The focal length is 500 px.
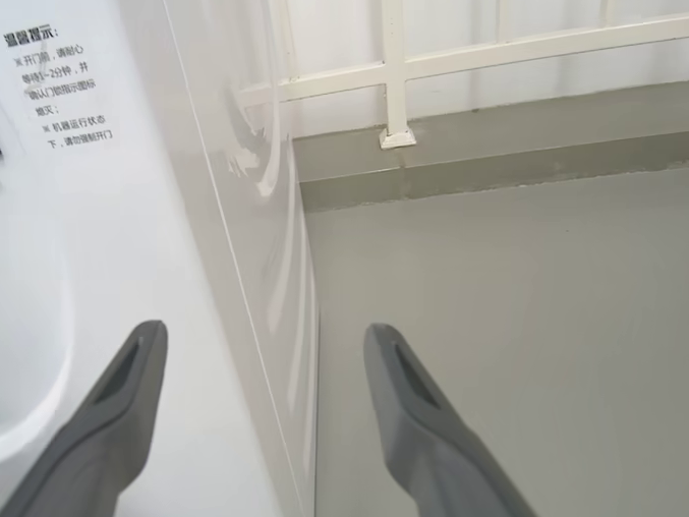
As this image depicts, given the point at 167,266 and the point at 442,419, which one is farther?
the point at 167,266

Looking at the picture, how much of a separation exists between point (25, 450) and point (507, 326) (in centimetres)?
59.0

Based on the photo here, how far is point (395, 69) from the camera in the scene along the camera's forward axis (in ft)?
3.072

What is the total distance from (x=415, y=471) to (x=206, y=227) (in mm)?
180

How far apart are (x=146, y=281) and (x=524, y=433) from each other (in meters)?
0.476

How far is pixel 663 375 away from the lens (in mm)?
619

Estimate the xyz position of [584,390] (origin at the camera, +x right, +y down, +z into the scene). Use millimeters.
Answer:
(264, 148, 610)

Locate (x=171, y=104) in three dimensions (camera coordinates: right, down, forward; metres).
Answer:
(-0.072, -0.065, 0.200)

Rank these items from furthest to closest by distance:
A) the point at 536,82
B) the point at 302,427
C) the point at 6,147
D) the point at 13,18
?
the point at 536,82 → the point at 302,427 → the point at 6,147 → the point at 13,18

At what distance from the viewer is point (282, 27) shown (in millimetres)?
898

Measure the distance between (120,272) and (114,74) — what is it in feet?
0.307

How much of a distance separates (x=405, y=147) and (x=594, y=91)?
425 mm

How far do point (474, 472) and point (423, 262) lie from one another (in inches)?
31.01

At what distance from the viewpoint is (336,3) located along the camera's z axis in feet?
2.984

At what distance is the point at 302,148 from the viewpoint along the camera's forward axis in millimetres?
1093

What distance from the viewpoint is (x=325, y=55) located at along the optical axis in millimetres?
958

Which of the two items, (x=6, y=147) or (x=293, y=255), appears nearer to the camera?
(x=6, y=147)

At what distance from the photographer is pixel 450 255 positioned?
85.7 centimetres

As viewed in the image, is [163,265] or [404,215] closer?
[163,265]

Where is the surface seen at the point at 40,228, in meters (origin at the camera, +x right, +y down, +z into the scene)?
(-0.151, -0.015, 0.226)

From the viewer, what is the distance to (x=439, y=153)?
39.92 inches

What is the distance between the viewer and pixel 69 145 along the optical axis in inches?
7.38

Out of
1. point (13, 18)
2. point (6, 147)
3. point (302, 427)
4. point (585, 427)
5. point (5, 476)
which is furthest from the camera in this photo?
point (585, 427)
